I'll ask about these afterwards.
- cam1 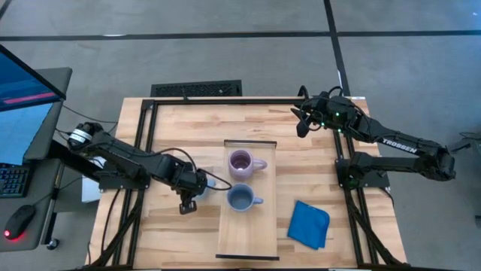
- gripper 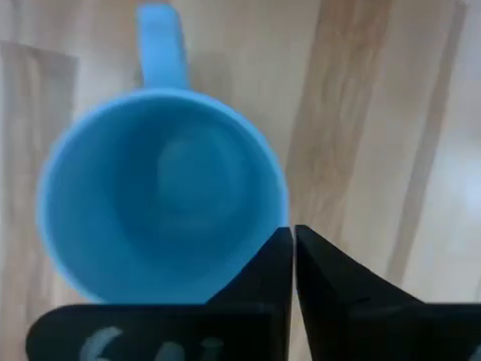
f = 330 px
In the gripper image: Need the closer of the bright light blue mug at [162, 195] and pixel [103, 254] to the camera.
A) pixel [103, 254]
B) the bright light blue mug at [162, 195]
A) pixel [103, 254]
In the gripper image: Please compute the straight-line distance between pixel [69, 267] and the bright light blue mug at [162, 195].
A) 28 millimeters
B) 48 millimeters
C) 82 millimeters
C) 82 millimeters
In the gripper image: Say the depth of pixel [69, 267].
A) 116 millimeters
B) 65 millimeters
A) 116 millimeters
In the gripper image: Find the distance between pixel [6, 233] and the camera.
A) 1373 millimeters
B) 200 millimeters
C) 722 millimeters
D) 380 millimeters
B) 200 millimeters
